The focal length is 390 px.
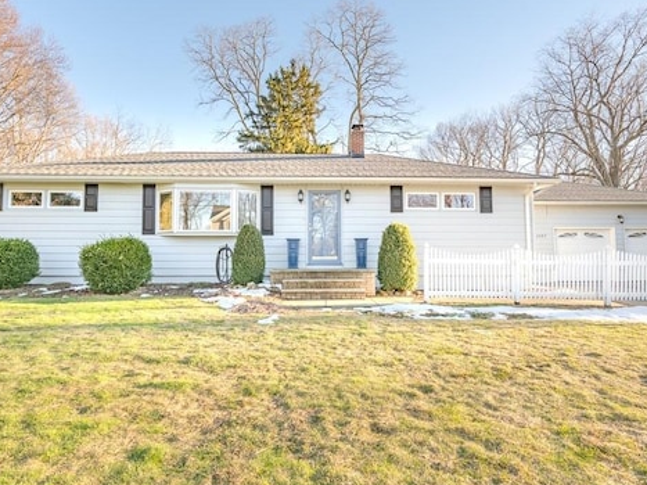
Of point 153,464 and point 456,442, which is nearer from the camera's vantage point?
point 153,464

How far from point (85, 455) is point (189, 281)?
8.29 meters

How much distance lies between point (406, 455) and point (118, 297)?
7.17 metres

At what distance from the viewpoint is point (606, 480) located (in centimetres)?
199

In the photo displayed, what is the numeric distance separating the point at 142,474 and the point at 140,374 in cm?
146

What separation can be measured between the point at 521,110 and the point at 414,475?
30.0m

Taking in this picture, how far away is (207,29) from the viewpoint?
967 inches

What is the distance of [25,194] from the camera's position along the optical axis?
9639 mm

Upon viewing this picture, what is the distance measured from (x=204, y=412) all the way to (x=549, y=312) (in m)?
6.21

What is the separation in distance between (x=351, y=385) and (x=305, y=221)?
771 cm

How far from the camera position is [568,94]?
24.9m

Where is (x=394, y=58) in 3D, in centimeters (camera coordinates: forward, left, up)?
(2364, -398, 1056)

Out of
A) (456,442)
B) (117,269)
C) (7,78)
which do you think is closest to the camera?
(456,442)

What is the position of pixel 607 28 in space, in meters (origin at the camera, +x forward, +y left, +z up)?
(23.80, -15.80, 11.91)

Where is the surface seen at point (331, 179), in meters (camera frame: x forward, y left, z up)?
(10.17, -0.17, 1.59)

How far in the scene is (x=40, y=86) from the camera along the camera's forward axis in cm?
2060

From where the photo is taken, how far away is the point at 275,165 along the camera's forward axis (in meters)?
11.4

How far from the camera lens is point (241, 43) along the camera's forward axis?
25016 mm

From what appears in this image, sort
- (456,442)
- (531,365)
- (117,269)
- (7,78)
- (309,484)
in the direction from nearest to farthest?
1. (309,484)
2. (456,442)
3. (531,365)
4. (117,269)
5. (7,78)

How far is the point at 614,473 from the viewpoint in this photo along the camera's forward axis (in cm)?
206

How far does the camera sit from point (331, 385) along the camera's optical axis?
306 centimetres

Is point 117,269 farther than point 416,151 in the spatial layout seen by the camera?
No
